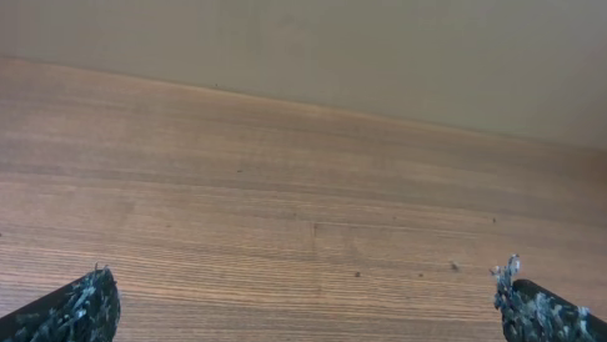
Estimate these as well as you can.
i need the depth for the spot at (301, 249)
In centimeters, please. 35.9 cm
i need the depth for the spot at (342, 46)
In centimeters, please. 58.7 cm
i need the depth for the spot at (491, 222)
In centimeters, please. 44.9 cm
i need the depth for the spot at (444, 340)
In centimeters, please. 30.7 cm
